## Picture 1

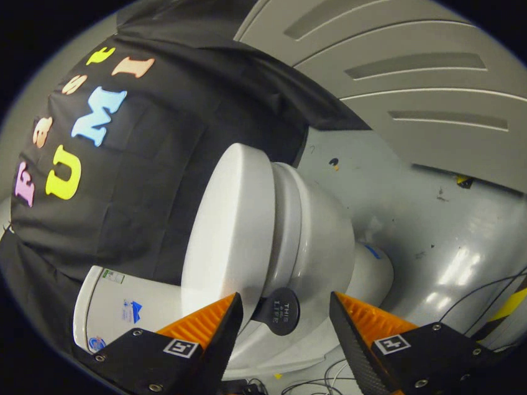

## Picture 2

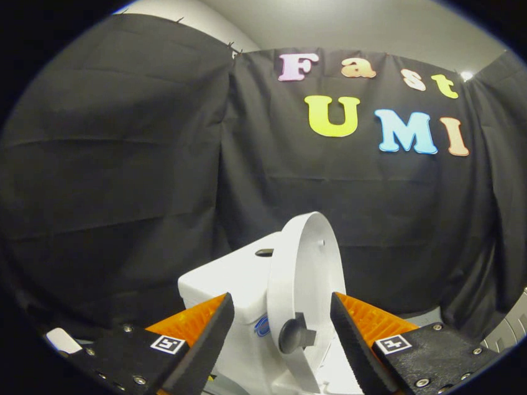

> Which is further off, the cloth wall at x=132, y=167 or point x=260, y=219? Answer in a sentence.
I think point x=260, y=219.
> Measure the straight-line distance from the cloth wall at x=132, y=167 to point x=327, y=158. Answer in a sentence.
I get 36.3 inches.
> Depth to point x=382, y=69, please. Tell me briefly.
38.0 inches.
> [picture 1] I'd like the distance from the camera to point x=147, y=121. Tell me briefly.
Around 32.0 inches.
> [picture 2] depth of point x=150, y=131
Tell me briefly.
About 31.0 inches from the camera.
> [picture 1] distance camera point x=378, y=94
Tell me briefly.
Roughly 8.7 inches.
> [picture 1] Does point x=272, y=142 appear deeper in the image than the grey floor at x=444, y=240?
Yes
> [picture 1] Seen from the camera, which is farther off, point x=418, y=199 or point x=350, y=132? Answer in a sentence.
Point x=350, y=132 sits farther back.
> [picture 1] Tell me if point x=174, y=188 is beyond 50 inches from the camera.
No
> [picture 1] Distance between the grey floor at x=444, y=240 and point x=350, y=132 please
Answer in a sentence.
It comes to 22.4 inches.
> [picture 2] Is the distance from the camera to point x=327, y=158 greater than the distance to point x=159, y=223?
Yes
